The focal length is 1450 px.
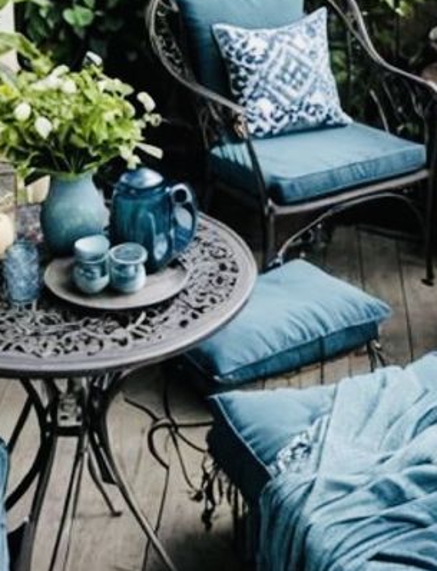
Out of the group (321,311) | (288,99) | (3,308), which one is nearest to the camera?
(3,308)

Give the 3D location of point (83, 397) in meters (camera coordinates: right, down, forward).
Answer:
(-0.26, 0.21, 2.79)

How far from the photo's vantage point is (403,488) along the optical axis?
248 centimetres

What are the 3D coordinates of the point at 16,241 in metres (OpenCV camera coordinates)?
(-0.39, -0.09, 2.78)

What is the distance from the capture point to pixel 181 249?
285cm

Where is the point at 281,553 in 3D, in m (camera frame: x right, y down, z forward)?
(0.11, 0.46, 2.51)

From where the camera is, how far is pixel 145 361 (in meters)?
2.50

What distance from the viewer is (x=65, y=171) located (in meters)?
2.74

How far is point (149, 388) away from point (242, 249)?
2.72 ft

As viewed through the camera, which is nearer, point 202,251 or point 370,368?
point 202,251

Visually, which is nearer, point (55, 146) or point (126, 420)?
point (55, 146)

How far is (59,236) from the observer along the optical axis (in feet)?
9.21

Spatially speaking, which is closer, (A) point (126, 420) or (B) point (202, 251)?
(B) point (202, 251)

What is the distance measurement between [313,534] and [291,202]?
1619 millimetres

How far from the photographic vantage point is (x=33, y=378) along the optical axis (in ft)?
8.07

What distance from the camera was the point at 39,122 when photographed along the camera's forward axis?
263cm

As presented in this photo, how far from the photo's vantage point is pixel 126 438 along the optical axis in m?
3.44

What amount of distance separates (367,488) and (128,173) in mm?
758

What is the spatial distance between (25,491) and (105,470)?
8.9 inches

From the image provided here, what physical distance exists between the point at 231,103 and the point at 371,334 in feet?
3.22

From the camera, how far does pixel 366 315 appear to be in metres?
3.28

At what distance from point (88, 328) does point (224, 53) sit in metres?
1.74

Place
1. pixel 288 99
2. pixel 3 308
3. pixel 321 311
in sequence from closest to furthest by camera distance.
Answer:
1. pixel 3 308
2. pixel 321 311
3. pixel 288 99
